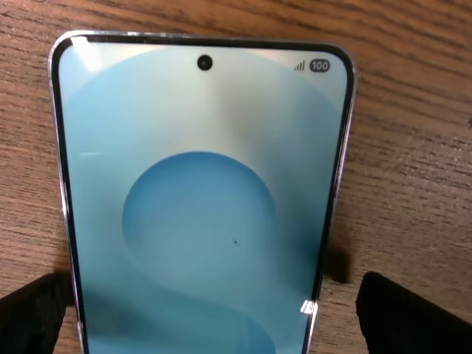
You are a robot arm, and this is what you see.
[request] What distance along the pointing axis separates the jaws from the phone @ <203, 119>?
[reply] 0.4 in.
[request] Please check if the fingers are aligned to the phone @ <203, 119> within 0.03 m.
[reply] Nope.
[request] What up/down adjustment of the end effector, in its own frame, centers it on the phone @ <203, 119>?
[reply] Up: 2.0 in.
